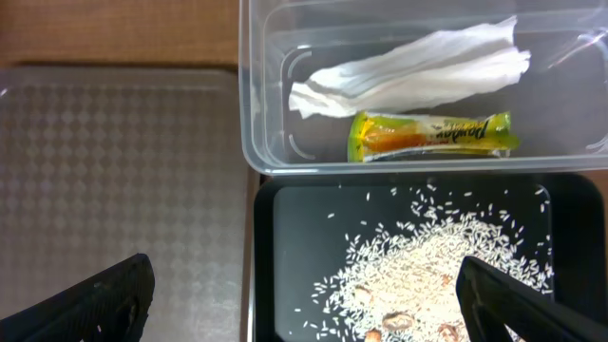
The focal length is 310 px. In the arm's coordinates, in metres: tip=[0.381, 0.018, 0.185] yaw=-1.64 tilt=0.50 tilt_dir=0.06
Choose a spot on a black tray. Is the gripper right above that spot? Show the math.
Black tray: pixel (300, 243)
Going straight down, the gripper lands at: (316, 220)
Offset right in the image ≈ -0.016 m
Offset up in the image ≈ -0.021 m
Image right, in the arm's axes = (cos(yaw), sin(yaw)) = (cos(-1.64), sin(-1.64)) = (-0.069, -0.998)
Image up, in the arm's axes = (-sin(yaw), cos(yaw)) = (0.998, -0.069)
Move = offset right × image right + offset up × image up = -0.016 × (-0.069, -0.998) + (-0.021) × (0.998, -0.069) = (-0.020, 0.017) m
Target = tip + move = (0.381, 0.018) + (-0.020, 0.017) = (0.361, 0.035) m
Length of the move = √((-0.020)² + 0.017²) = 0.026 m
Lined up (within 0.02 m)? 0.026 ≥ 0.02, so no
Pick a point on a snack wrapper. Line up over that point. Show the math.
Snack wrapper: pixel (389, 136)
Going straight down, the gripper lands at: (316, 220)
Offset right in the image ≈ 0.062 m
Offset up in the image ≈ 0.074 m
Image right, in the arm's axes = (cos(yaw), sin(yaw)) = (cos(-1.64), sin(-1.64)) = (-0.069, -0.998)
Image up, in the arm's axes = (-sin(yaw), cos(yaw)) = (0.998, -0.069)
Move = offset right × image right + offset up × image up = 0.062 × (-0.069, -0.998) + 0.074 × (0.998, -0.069) = (0.070, -0.067) m
Target = tip + move = (0.381, 0.018) + (0.070, -0.067) = (0.451, -0.049) m
Length of the move = √(0.070² + (-0.067)²) = 0.097 m
Lined up before the move (within 0.02 m)? 0.097 ≥ 0.02, so no
